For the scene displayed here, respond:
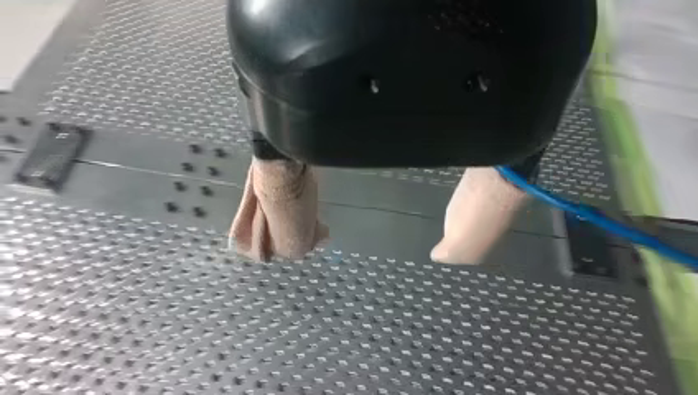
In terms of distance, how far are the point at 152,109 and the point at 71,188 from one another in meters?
0.14

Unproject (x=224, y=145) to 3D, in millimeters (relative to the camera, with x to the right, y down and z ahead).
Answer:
(-161, -83, 618)

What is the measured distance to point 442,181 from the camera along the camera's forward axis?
61.7 cm

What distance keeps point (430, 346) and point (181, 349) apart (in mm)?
238

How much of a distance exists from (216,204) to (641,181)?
533 mm

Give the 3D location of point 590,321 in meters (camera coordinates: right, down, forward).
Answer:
(0.245, 0.113, 0.524)

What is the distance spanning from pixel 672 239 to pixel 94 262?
653mm

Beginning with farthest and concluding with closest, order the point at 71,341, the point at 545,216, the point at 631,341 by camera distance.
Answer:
the point at 545,216, the point at 631,341, the point at 71,341

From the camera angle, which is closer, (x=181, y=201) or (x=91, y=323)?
(x=91, y=323)

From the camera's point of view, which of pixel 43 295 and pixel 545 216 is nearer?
pixel 43 295

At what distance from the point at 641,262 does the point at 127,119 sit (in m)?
0.64

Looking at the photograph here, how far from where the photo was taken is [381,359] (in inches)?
18.91

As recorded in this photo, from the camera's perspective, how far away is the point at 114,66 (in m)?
0.68

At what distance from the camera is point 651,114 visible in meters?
0.73

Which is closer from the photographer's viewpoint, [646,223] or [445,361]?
[445,361]

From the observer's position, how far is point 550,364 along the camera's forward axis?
1.617ft

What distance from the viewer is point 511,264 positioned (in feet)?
1.82

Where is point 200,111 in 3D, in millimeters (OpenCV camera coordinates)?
(-200, -132, 648)

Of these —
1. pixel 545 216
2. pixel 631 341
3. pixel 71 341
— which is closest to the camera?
pixel 71 341

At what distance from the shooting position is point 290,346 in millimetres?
482

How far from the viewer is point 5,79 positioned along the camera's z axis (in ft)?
2.15

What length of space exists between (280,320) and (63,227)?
0.835 feet

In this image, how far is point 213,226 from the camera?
0.55 meters
